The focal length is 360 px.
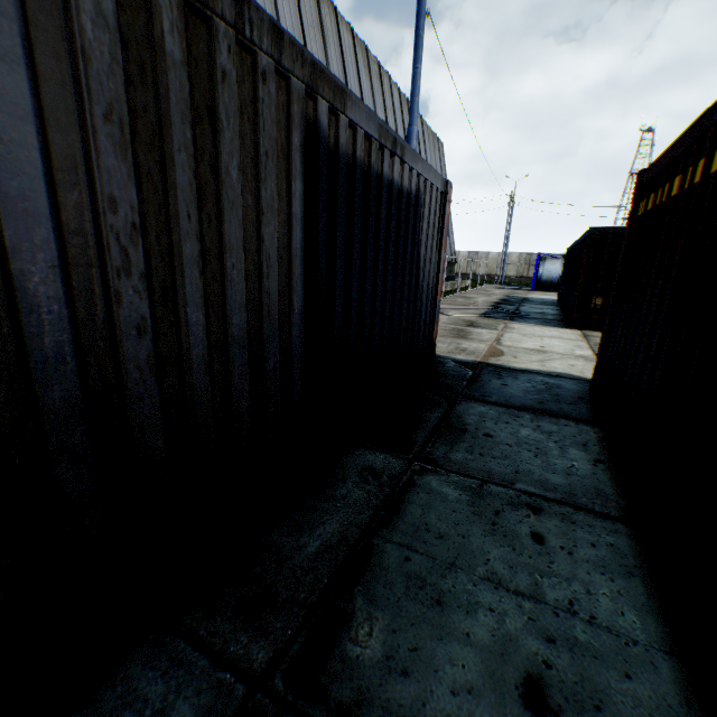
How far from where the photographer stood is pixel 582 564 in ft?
7.30

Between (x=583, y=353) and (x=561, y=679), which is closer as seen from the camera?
(x=561, y=679)

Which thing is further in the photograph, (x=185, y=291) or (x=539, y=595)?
(x=539, y=595)

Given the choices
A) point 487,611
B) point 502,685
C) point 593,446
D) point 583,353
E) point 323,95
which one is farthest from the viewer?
point 583,353

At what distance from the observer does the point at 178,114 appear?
5.20 feet

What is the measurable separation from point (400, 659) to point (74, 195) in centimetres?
235

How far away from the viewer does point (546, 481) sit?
3078 mm

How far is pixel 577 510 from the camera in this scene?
272 centimetres

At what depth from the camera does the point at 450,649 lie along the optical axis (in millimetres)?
1697

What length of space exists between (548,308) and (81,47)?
18317 mm

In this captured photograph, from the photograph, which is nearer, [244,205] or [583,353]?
[244,205]

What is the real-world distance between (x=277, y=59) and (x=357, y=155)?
3.59 feet

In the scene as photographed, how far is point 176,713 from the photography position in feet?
4.65

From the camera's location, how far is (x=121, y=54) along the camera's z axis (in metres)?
1.35

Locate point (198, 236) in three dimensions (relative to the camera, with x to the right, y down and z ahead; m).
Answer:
(-0.79, -0.60, 1.77)

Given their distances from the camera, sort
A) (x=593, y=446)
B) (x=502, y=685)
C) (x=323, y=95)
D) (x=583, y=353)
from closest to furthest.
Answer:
(x=502, y=685), (x=323, y=95), (x=593, y=446), (x=583, y=353)

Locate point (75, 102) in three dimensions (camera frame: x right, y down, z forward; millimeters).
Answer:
(-999, -904, 1267)

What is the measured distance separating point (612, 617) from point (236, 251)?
282 centimetres

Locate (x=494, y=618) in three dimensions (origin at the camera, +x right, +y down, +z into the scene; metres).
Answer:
(0.70, 1.35, 1.85)

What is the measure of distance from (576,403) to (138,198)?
17.5 ft

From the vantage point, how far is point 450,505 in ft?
8.89

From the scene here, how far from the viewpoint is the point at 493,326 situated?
1096 centimetres

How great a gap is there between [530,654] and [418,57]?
11.3m
